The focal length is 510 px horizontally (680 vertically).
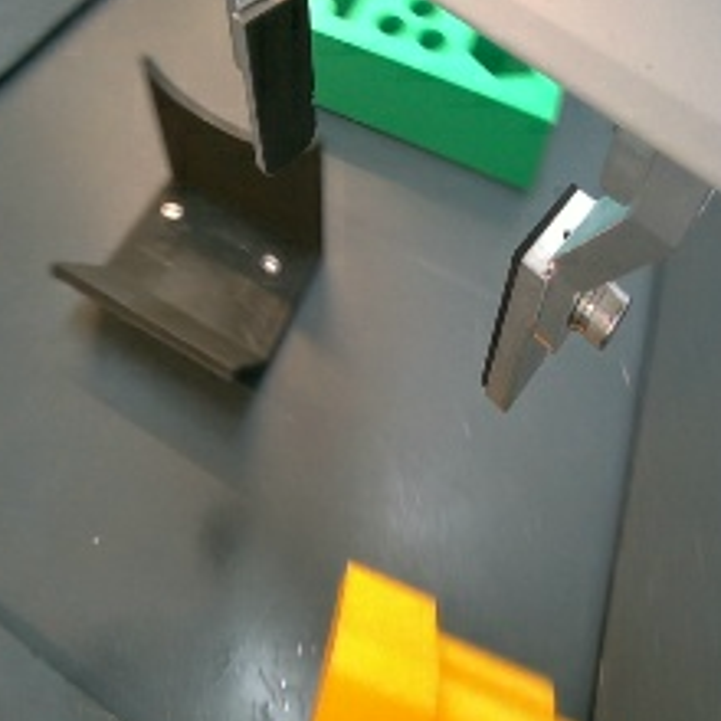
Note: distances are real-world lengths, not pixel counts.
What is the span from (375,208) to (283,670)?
230 millimetres

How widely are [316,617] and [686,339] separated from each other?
24.2cm

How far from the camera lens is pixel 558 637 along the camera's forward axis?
0.821 feet

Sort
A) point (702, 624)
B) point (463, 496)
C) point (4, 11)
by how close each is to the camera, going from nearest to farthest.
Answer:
point (702, 624)
point (463, 496)
point (4, 11)

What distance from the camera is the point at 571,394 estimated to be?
12.06 inches

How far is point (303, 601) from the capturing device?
0.253m

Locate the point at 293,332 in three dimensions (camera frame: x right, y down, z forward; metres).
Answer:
(-0.041, -0.013, 0.315)

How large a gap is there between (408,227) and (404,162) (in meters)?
0.050

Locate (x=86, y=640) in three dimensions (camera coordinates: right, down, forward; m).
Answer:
(-0.129, 0.099, 0.241)

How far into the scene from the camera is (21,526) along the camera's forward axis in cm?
26.1

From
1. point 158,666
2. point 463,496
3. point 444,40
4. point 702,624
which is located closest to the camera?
point 702,624

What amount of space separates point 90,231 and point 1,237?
0.057m

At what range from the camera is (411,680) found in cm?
18.5

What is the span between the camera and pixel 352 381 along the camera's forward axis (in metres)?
0.303

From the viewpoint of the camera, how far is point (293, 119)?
162mm

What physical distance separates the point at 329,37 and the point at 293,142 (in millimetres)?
229

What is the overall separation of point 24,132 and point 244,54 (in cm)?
32.5

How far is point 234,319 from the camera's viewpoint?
0.309m

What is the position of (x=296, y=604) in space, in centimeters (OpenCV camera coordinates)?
(-3.1, 8.9, 25.2)

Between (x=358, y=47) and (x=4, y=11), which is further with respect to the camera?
(x=4, y=11)

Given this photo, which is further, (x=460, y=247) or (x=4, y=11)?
(x=4, y=11)

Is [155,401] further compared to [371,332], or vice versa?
[371,332]

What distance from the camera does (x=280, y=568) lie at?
0.258 m
